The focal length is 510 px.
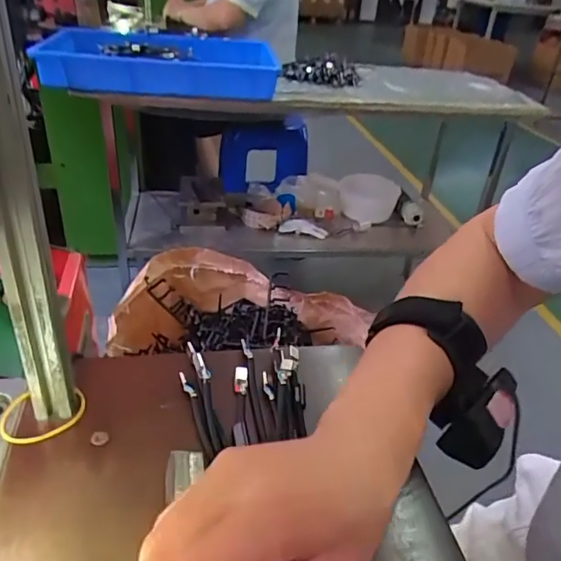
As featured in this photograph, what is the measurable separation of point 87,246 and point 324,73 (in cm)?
111.7

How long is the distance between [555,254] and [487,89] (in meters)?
1.62

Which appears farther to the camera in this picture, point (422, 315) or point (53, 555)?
point (422, 315)

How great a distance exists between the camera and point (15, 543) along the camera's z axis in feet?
0.77

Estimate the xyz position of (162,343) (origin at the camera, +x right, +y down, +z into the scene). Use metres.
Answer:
(-0.191, 0.101, 0.816)

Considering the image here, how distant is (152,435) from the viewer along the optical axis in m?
0.29

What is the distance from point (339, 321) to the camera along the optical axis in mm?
750

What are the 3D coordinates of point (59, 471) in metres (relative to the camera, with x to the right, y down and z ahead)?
(-0.119, 0.103, 0.273)

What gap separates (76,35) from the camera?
1349 mm

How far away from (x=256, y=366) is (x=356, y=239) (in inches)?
54.14

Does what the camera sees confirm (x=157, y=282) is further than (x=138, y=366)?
Yes

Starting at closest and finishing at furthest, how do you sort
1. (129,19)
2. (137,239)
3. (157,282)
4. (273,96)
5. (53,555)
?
(53,555) → (157,282) → (273,96) → (137,239) → (129,19)

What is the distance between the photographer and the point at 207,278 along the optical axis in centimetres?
81.7

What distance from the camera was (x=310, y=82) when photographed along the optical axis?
1.38 metres

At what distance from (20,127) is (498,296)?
1.003 feet

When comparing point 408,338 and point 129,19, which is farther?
point 129,19

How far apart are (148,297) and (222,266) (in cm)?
12.3

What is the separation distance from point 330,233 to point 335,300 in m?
0.93

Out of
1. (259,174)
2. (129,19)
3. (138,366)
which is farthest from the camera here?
(259,174)

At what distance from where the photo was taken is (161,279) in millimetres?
792

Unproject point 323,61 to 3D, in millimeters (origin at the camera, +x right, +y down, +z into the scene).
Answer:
(122, -615, 1421)

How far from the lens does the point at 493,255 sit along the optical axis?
355 millimetres

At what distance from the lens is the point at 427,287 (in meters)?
0.36
